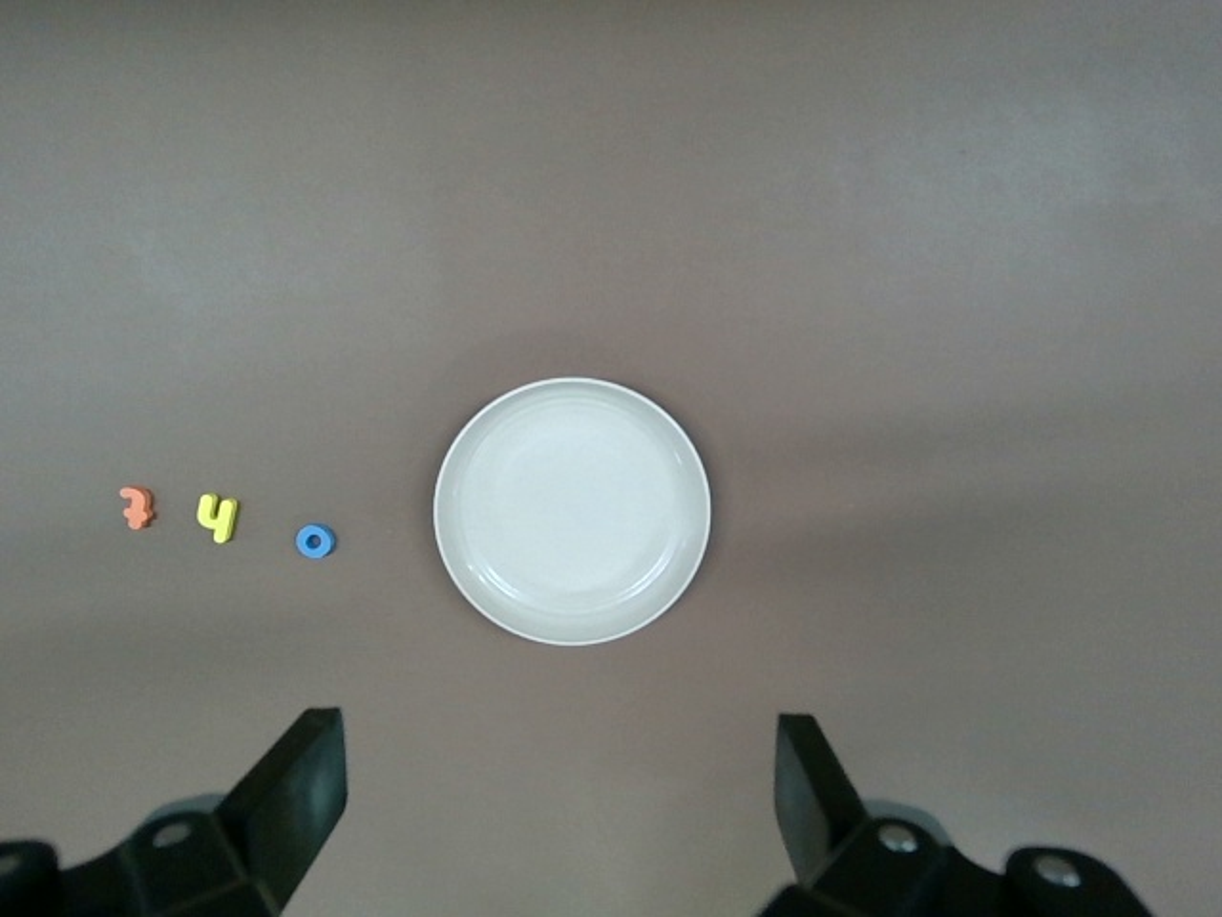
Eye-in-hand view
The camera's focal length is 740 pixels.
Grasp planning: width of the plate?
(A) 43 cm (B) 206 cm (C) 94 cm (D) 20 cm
(D)
